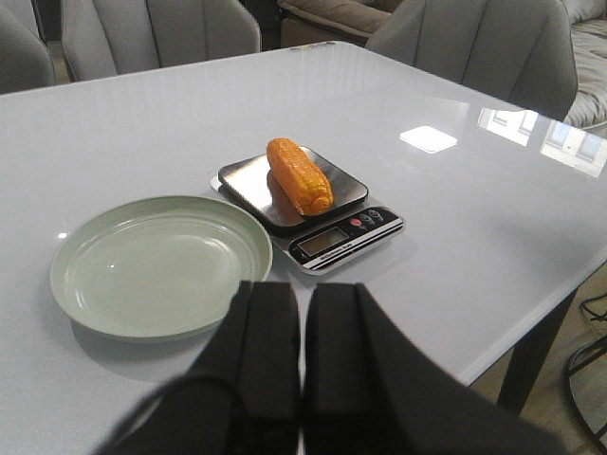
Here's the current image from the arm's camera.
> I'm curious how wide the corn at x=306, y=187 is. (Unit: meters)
About 0.043 metres.
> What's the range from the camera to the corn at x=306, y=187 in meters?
About 0.470 metres.
